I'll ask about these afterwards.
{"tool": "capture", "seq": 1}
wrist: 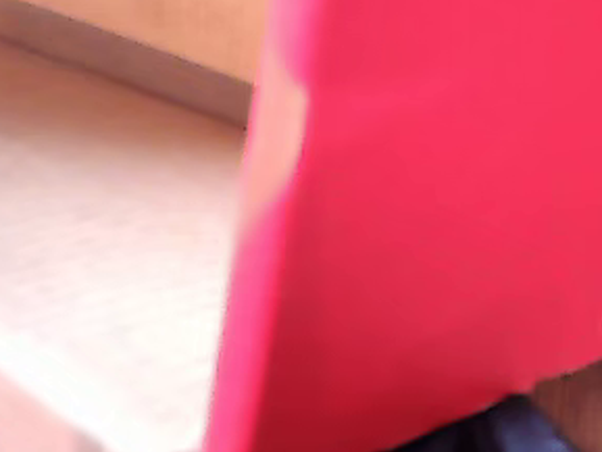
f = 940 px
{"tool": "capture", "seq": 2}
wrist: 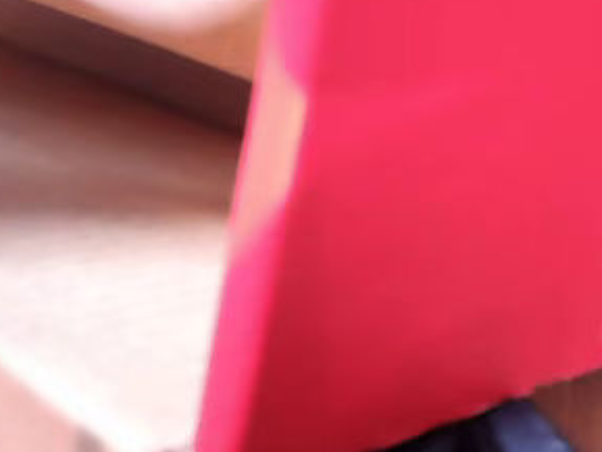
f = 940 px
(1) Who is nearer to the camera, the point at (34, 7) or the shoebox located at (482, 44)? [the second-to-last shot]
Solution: the shoebox located at (482, 44)
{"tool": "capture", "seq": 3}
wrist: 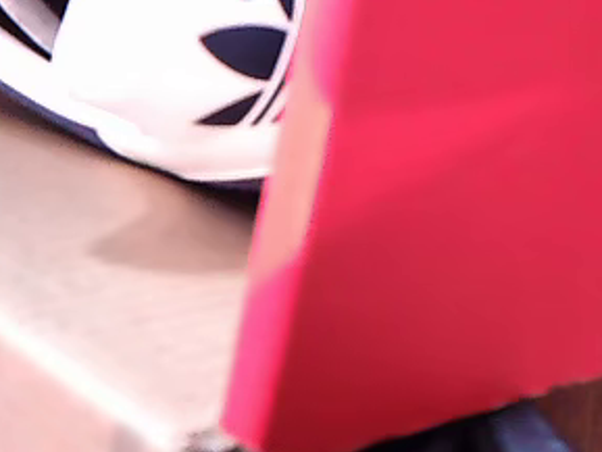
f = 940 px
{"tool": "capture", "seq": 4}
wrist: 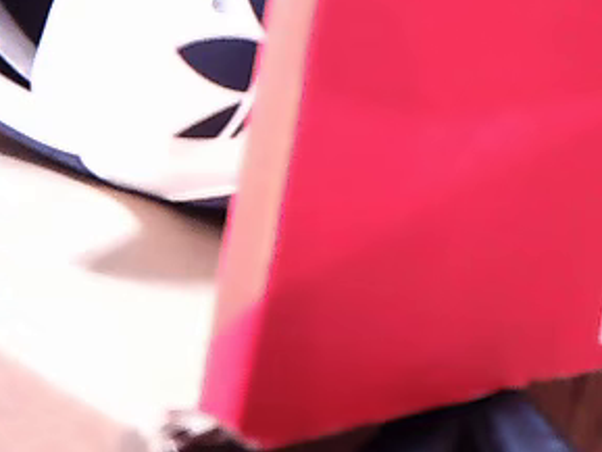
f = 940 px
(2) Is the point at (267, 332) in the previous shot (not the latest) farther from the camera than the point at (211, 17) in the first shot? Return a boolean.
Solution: false
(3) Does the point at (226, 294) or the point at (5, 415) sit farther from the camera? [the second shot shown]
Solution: the point at (5, 415)
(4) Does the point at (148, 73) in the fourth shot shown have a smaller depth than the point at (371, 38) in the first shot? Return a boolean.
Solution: false
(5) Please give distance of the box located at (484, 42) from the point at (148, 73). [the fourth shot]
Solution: 7.2 centimeters
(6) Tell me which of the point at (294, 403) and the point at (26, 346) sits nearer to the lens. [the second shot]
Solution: the point at (294, 403)
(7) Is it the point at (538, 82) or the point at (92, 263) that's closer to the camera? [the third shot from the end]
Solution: the point at (538, 82)
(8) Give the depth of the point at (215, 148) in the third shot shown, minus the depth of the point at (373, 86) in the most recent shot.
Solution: 7.4 centimeters
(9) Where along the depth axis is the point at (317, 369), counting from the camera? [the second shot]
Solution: 8.7 centimeters
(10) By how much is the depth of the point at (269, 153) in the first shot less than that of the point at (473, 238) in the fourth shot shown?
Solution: 2.4 centimeters
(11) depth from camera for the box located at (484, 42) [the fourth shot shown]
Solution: 9.6 centimeters
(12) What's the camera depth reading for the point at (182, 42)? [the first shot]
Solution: 25.9 centimeters
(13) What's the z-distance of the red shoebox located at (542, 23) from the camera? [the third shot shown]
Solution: 9.1 centimeters
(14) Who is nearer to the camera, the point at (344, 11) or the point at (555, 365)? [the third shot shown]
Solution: the point at (344, 11)
